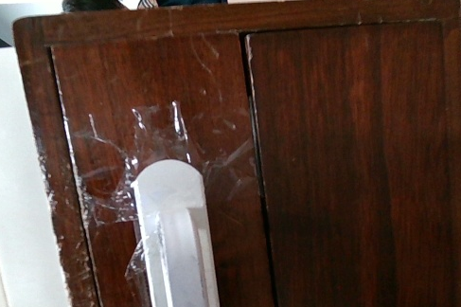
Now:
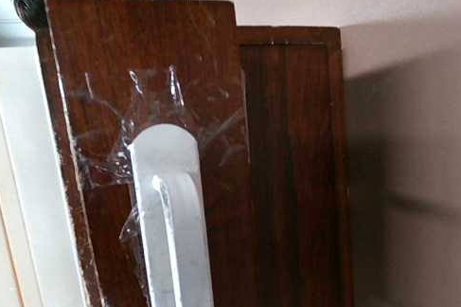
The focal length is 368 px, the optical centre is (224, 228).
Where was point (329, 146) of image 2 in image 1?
[444, 171]
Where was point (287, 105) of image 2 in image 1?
[382, 114]
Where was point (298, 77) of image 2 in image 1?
[398, 71]
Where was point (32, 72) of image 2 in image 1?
[13, 82]
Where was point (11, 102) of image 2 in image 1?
out of view
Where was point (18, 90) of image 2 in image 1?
out of view
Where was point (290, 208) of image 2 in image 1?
[385, 264]
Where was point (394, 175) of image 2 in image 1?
out of view
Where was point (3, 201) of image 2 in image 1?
out of view
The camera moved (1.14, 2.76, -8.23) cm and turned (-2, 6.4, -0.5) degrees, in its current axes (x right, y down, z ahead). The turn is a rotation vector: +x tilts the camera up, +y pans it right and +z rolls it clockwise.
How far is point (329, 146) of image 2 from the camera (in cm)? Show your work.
Match in image 1: (444, 171)
Lens distortion: small
Corrected for the turn = (444, 171) rotated by (2, -6.4, 0.5) degrees = (393, 163)
Shift in x = 393 − 329 = 64 px
Pixels from centre = 393 − 224 = 169 px
Depth = (focal length × move right − pixels from centre × move ahead) / shift = (368 × 1.14 − 169 × (-8.23)) / 64 = (419.52 − (-1390.87)) / 64 = 1810.39 / 64 = 28.3 cm
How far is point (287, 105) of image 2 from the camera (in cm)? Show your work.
Match in image 1: (382, 114)
Lens distortion: small
Corrected for the turn = (382, 114) rotated by (2, -6.4, 0.5) degrees = (338, 106)
Shift in x = 338 − 287 = 51 px
Pixels from centre = 338 − 224 = 114 px
Depth = (focal length × move right − pixels from centre × move ahead) / shift = (368 × 1.14 − 114 × (-8.23)) / 51 = (419.52 − (-938.22)) / 51 = 1357.74 / 51 = 26.6 cm
